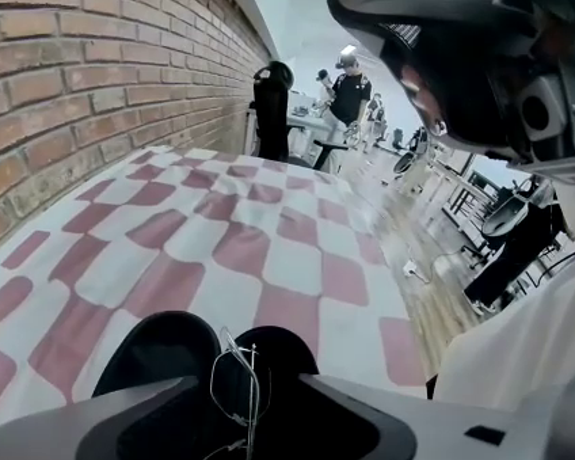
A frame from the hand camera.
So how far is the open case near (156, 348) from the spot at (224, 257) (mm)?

134 millimeters

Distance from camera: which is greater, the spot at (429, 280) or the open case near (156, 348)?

the spot at (429, 280)

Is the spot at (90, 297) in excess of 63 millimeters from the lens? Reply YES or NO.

YES

